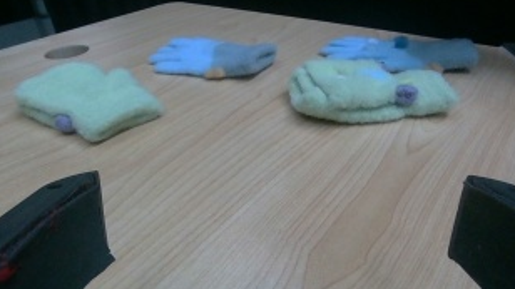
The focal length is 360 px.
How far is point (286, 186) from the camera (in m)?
0.205
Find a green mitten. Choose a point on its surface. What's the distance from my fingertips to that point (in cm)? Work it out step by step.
Where the fingertips would meet: pixel (274, 199), depth ≈ 11.4 cm
Green mitten: pixel (87, 102), depth ≈ 26.3 cm
Ahead = object depth - fingertip depth = 26.3 - 11.4 = 14.9 cm
Right of the fingertips ≈ -12.3 cm
Down from the fingertips ≈ -6.1 cm
Total distance = √(ahead² + right² + down²) = √(14.9² + (-12.3)² + (-6.1)²) = 20.3 cm
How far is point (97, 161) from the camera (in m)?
0.234
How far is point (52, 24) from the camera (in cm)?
152.9
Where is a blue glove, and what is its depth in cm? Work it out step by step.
Location: (211, 59)
Edge pixels: (151, 58), (273, 58)
Size in pixels = 273 - 151 = 122 px
Physical size ≈ 12.5 cm
Distance from the camera = focal length · physical size / size in pixels = 360 · 12.5 / 122 = 36.9 cm
